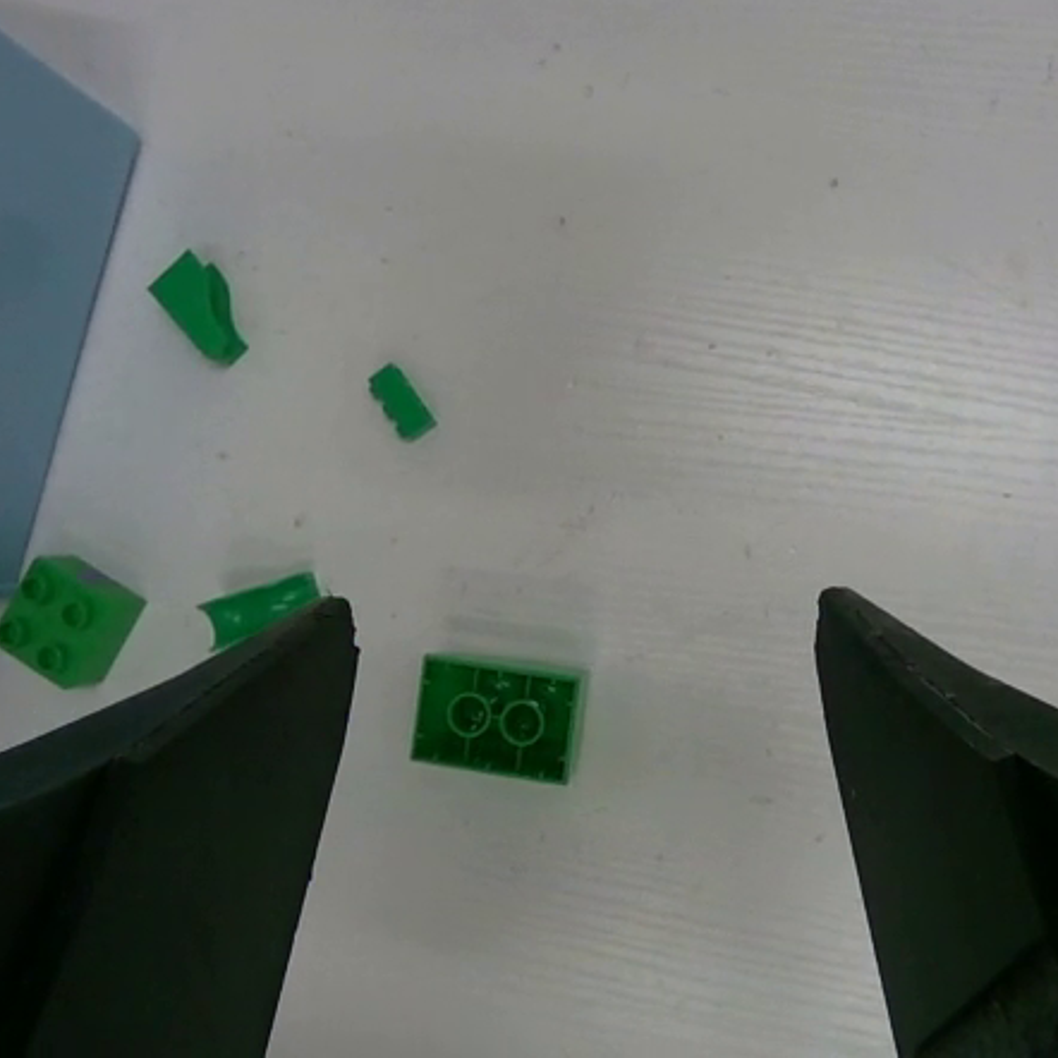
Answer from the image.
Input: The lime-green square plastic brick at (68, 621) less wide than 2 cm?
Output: No.
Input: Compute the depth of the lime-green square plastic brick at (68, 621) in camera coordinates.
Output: It's about 29.3 cm away.
